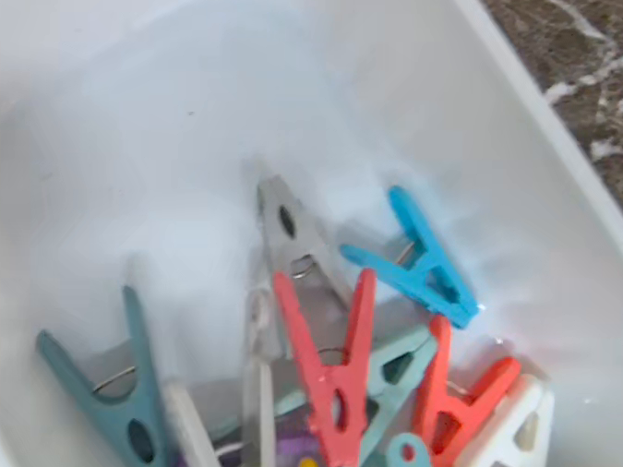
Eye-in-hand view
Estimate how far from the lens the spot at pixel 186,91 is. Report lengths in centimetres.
22.1 centimetres, roughly.
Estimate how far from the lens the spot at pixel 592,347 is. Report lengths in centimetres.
21.0 centimetres, roughly.
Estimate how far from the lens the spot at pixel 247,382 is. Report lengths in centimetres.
20.5 centimetres, roughly.
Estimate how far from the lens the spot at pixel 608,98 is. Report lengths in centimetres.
26.7 centimetres, roughly.
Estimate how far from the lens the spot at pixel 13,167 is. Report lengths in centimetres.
19.7 centimetres, roughly.
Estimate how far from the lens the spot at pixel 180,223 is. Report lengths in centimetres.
21.4 centimetres, roughly.
